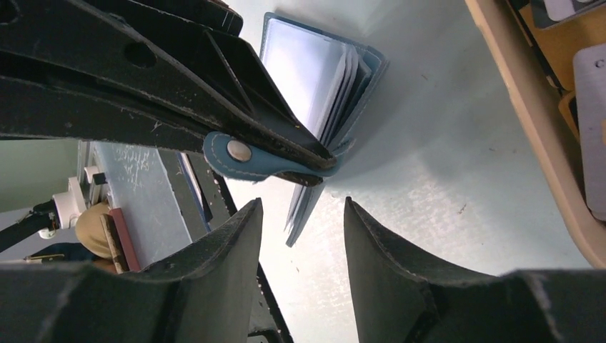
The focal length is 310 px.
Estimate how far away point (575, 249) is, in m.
0.126
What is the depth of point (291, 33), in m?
0.219
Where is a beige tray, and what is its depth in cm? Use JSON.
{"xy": [533, 96], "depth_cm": 10.0}
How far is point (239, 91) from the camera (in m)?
0.126
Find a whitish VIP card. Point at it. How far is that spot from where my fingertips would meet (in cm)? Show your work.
Where the fingertips would meet: pixel (302, 206), depth ~ 14.9 cm
Whitish VIP card: pixel (589, 58), depth ~ 9.6 cm
Forward = object depth - fingertip depth = 9.6 - 14.9 = -5.3 cm
Right of the fingertips ~ 9.1 cm
Down from the fingertips ~ -5.2 cm
Total distance = sqrt(forward**2 + right**2 + down**2) = sqrt((-5.3)**2 + 9.1**2 + (-5.2)**2) = 11.7 cm
